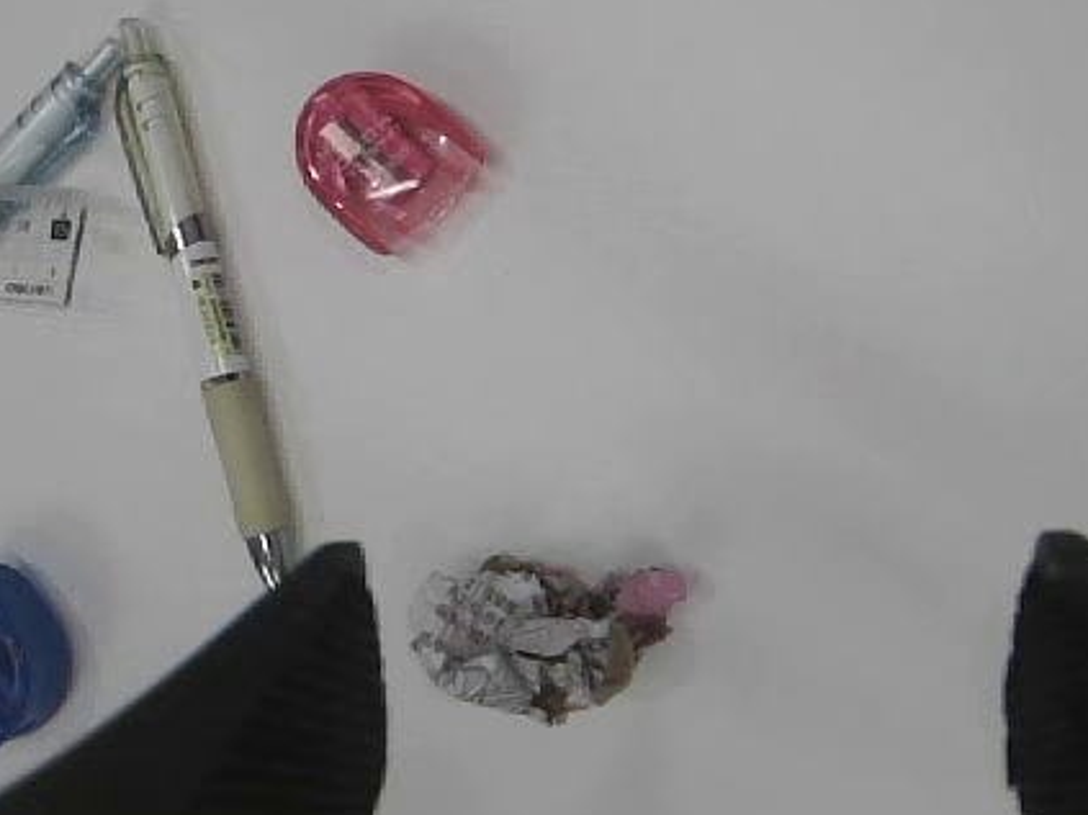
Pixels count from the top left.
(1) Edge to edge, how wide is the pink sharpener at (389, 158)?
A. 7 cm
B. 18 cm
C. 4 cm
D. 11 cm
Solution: C
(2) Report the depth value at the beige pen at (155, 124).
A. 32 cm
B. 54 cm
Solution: A
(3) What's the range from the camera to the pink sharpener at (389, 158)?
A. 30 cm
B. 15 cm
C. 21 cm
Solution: A
